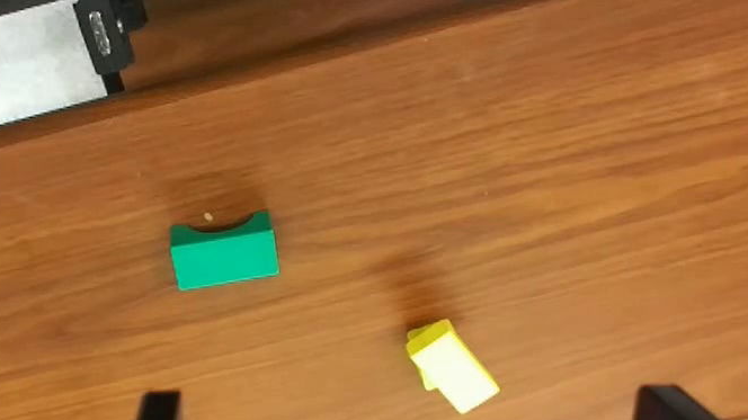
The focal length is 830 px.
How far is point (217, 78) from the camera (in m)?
0.462
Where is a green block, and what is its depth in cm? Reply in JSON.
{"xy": [219, 258], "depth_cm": 48.0}
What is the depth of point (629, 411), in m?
0.604
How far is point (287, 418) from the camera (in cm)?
58.7
